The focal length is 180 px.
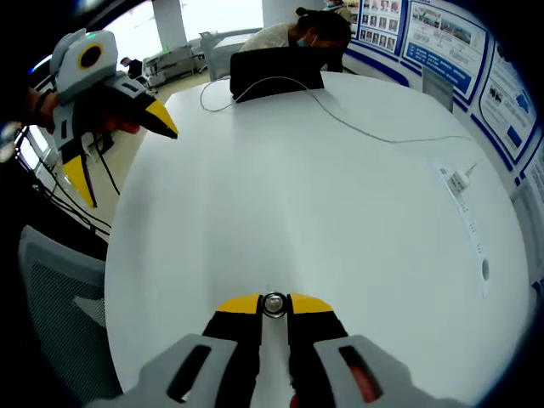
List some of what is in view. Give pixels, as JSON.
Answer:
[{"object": "pin", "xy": [274, 303]}]

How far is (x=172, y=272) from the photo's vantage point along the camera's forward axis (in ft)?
0.53

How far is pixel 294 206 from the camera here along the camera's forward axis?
196 mm

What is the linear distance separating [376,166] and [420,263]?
149 mm

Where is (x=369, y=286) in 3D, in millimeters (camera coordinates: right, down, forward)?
(93, 75, 149)

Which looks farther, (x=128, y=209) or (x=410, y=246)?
(x=128, y=209)

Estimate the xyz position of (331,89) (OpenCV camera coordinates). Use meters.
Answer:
(0.141, -0.308, 0.363)

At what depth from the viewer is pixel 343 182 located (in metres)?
0.21

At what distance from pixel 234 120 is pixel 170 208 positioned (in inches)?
7.67

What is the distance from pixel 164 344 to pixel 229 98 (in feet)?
1.51

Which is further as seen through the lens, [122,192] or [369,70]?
[369,70]

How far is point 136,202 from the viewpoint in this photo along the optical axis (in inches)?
8.13

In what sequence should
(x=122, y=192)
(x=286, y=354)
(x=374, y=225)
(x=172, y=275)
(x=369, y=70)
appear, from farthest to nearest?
(x=369, y=70) → (x=122, y=192) → (x=374, y=225) → (x=172, y=275) → (x=286, y=354)

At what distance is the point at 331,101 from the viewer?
12.83 inches

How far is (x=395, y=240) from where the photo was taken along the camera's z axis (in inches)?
6.72

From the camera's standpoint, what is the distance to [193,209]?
198mm

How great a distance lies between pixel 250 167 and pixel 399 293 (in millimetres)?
236

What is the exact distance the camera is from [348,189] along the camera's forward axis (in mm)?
207
